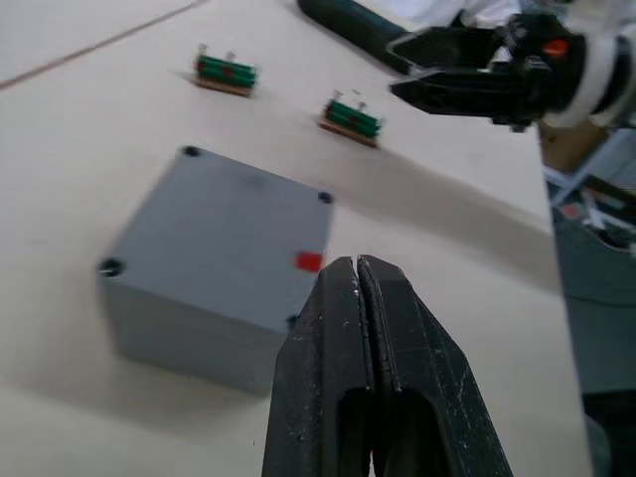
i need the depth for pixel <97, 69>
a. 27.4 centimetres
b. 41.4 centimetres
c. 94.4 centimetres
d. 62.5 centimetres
a
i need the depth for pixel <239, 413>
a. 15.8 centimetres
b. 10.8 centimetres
a
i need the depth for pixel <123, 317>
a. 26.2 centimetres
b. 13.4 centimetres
b
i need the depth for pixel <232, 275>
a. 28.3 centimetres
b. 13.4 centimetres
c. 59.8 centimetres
b
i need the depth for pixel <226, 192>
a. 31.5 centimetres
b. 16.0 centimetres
b
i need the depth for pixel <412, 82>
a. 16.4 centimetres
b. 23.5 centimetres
b
